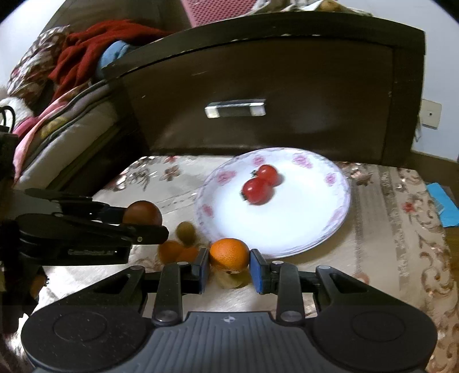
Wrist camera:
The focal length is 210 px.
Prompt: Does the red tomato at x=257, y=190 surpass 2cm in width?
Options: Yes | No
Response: Yes

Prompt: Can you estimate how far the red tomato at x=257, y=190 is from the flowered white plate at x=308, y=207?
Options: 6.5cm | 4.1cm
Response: 6.5cm

